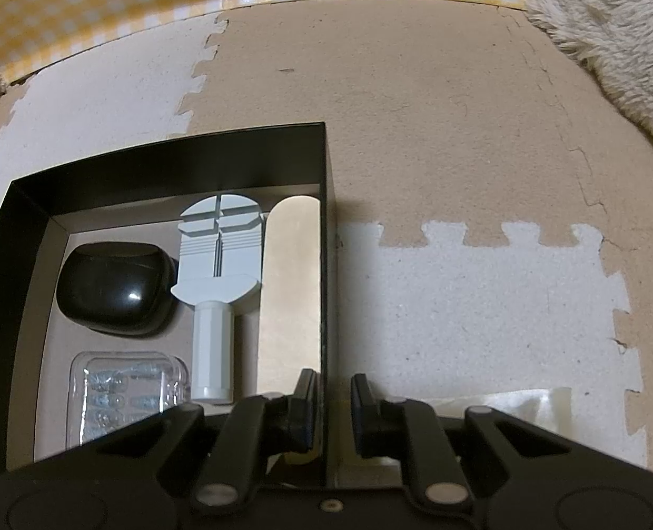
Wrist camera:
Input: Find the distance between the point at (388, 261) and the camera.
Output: 21.1 centimeters.
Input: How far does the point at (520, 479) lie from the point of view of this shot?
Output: Roughly 5.3 centimeters.
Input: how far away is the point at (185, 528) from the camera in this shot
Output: That's 4.5 centimeters.
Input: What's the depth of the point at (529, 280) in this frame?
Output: 19.8 centimeters or so.
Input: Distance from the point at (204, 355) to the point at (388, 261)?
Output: I get 10.8 centimeters.
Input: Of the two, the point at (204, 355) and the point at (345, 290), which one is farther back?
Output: Looks like the point at (345, 290).
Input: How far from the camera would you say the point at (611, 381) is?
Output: 16.8 centimeters from the camera.
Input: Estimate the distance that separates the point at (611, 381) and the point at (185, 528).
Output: approx 21.8 centimeters
